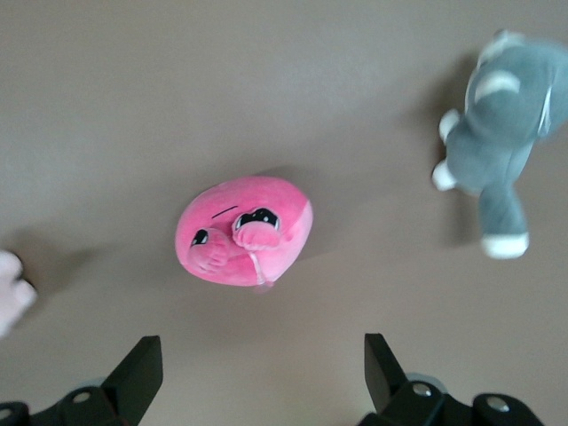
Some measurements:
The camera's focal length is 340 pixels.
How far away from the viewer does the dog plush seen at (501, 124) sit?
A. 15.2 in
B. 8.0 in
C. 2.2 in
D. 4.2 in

A.

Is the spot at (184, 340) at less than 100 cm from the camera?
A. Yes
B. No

A.

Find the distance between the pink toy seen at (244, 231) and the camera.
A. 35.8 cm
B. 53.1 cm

A.

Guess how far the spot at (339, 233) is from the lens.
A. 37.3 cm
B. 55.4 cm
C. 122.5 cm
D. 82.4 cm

B.

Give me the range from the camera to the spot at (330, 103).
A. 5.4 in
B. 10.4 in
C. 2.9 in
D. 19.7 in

D.

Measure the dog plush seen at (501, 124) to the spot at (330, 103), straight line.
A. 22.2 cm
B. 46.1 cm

A.

